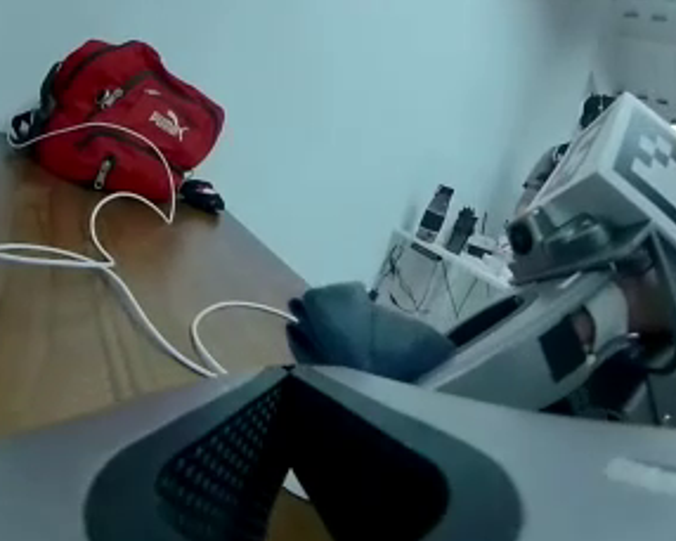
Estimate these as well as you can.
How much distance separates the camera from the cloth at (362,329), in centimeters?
approx. 14.6 centimeters
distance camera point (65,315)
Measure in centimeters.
approx. 24.7 centimeters
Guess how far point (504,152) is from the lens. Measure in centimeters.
approx. 196.7 centimeters
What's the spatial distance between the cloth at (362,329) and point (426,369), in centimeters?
approx. 3.1 centimeters
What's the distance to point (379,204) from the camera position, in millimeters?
approx. 1456 millimeters
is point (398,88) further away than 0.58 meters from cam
yes
